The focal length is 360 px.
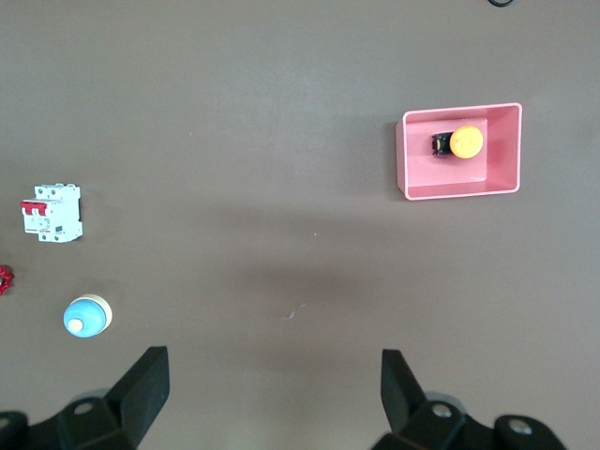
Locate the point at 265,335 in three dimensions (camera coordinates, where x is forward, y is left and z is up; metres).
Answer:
(0.572, 0.058, -0.172)

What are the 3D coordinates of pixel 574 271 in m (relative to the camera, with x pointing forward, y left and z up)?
(0.545, -0.412, -0.068)

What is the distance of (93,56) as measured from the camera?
497mm

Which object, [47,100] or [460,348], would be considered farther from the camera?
[460,348]

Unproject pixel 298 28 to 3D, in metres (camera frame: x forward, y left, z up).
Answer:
(0.487, 0.005, 0.267)

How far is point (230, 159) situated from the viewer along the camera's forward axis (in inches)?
20.52

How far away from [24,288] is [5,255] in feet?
0.190

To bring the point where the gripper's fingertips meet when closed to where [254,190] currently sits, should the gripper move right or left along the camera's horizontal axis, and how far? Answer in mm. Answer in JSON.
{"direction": "left", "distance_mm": 59}

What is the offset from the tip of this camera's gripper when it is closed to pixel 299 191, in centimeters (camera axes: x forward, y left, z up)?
(36.5, -0.7, 11.0)

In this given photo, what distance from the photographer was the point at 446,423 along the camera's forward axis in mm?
100

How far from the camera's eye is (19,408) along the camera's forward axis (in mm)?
604

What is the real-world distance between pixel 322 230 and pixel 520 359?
382 mm

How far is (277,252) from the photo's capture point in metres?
0.546

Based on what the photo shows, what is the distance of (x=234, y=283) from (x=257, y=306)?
0.050 meters

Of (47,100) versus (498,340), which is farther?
(498,340)

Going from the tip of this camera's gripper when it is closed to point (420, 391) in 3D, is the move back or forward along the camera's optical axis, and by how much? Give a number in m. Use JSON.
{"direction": "back", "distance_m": 0.046}

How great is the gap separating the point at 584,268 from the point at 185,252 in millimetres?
605

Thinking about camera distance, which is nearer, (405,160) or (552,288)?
(405,160)

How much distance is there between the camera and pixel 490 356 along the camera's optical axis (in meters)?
0.573

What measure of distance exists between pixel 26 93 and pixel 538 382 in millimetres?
890

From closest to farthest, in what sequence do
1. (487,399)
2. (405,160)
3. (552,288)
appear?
(405,160)
(552,288)
(487,399)

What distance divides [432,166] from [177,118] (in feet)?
1.210

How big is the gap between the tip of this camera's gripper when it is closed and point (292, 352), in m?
0.437

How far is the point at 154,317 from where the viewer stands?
56.9cm

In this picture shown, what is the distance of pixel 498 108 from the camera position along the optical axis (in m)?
0.445

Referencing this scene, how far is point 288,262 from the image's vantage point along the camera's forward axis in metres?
0.549

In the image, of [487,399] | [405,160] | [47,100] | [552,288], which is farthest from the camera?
[487,399]
